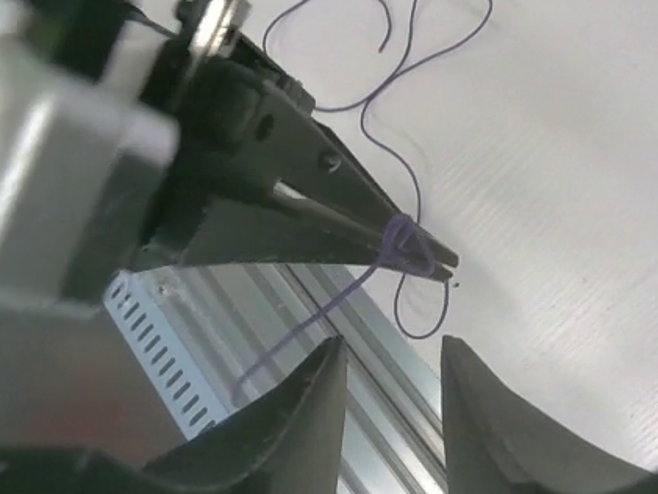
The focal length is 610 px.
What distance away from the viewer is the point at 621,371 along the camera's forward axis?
31.8cm

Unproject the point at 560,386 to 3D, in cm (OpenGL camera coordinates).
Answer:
(13.1, -7.9, -33.0)

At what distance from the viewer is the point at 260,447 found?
0.082 meters

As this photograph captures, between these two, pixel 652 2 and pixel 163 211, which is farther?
pixel 652 2

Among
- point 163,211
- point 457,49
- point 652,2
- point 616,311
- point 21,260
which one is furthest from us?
point 457,49

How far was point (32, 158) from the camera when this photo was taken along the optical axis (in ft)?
0.334

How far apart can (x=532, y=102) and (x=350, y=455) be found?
0.809 feet

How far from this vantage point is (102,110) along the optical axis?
0.350ft

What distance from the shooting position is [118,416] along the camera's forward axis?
0.460 metres

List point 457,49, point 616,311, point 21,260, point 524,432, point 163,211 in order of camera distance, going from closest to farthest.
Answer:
point 524,432
point 21,260
point 163,211
point 616,311
point 457,49

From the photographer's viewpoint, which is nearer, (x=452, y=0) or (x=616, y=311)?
(x=616, y=311)

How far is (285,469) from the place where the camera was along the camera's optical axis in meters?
0.089

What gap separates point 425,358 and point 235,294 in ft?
0.476

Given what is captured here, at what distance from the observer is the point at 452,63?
1.301ft

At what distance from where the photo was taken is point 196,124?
15.7cm

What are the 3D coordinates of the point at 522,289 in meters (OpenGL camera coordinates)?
(0.114, -0.025, -0.350)

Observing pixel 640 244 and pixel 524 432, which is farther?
pixel 640 244

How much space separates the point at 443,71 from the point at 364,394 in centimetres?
21.5

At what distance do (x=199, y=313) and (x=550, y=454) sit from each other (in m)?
0.388

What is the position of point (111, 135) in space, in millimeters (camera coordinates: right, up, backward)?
(-36, 19, -108)

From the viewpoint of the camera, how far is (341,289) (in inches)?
15.81

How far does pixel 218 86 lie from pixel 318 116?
284 mm
